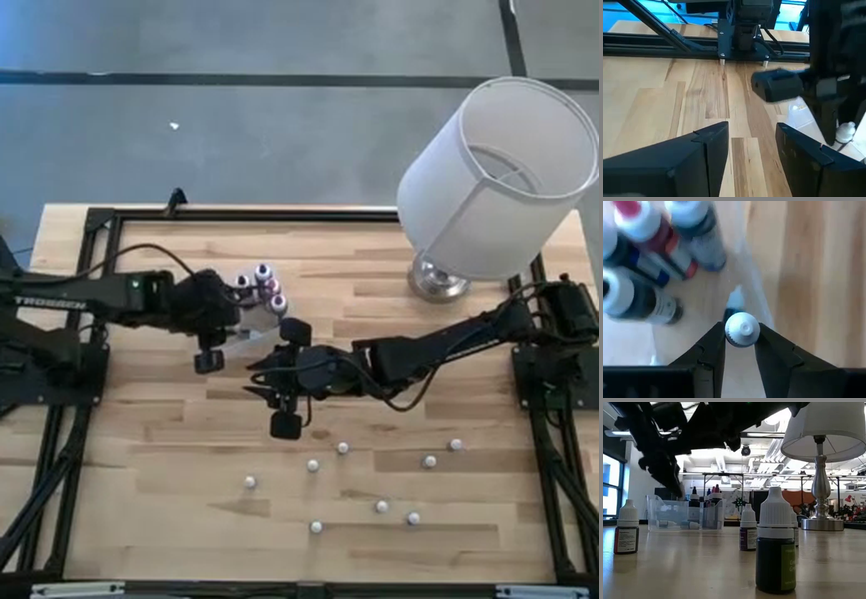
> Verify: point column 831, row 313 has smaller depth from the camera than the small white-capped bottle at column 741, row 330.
no
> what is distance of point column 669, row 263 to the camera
0.163m
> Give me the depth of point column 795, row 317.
0.190m
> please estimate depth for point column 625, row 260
0.135m
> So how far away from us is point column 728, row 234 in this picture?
0.218m
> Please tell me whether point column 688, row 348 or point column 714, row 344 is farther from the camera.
point column 688, row 348
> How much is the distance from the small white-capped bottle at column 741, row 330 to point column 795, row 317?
0.122m
